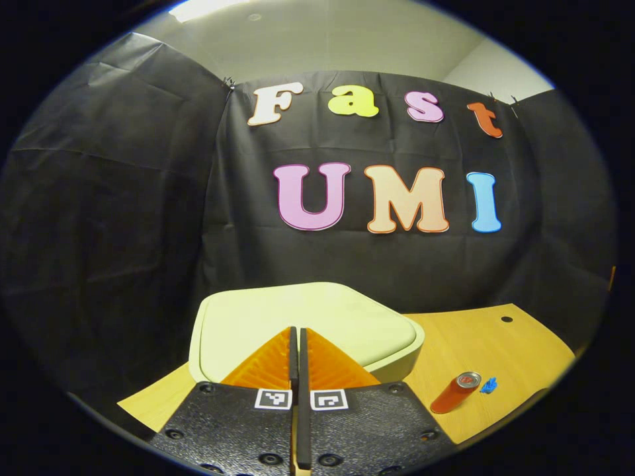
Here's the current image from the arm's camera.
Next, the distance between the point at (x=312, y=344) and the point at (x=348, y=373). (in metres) about 0.040 metres
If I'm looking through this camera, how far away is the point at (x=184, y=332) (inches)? about 25.1 inches
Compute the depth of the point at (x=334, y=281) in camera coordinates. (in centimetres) about 76.6 centimetres
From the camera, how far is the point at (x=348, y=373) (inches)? about 3.5 inches
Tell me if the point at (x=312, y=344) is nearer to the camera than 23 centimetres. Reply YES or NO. YES
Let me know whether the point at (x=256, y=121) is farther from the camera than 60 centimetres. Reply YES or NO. YES
